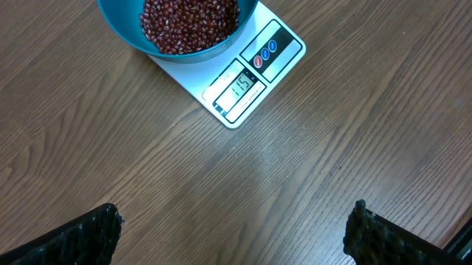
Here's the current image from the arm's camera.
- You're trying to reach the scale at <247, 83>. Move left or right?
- Right.
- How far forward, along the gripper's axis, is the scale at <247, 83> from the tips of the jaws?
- 23.8 centimeters.
